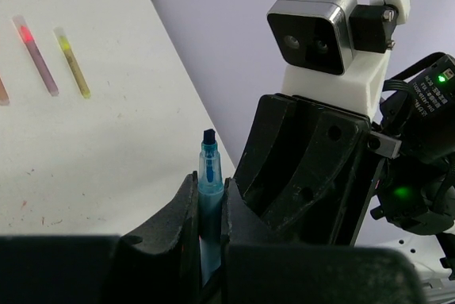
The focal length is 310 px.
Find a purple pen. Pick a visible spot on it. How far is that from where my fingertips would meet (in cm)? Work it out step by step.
Where the fingertips would meet: at (215, 183), depth ≈ 14.9 cm
Purple pen: at (25, 33), depth ≈ 42.4 cm
Forward = object depth − fingertip depth = 42.4 − 14.9 = 27.5 cm
Right of the fingertips ≈ -27.4 cm
Down from the fingertips ≈ -17.3 cm
Straight-line distance = √(forward² + right² + down²) = √(27.5² + (-27.4)² + (-17.3)²) = 42.5 cm
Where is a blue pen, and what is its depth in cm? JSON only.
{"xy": [210, 184], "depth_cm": 11.9}
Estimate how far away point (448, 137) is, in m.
0.198
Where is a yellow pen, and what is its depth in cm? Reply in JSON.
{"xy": [60, 35], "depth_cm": 48.3}
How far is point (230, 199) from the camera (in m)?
0.111
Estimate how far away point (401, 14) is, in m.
0.152
